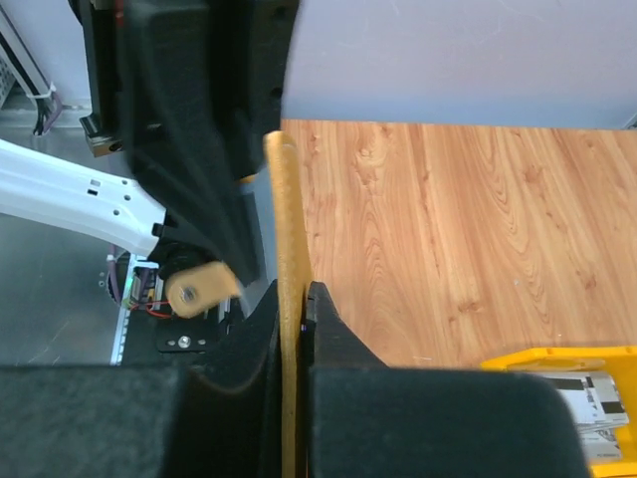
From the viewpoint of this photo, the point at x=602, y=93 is 70.4 cm away.
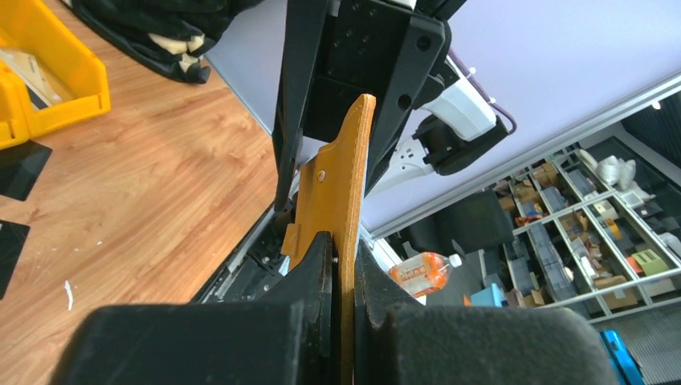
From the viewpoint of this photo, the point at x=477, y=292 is 424.4 cm away.
